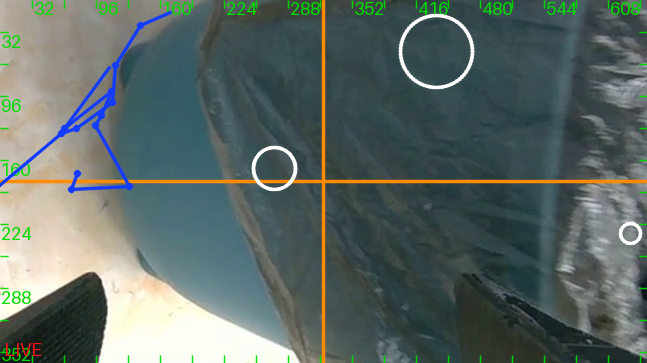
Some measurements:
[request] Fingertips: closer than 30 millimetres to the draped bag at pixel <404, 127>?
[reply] Nope.
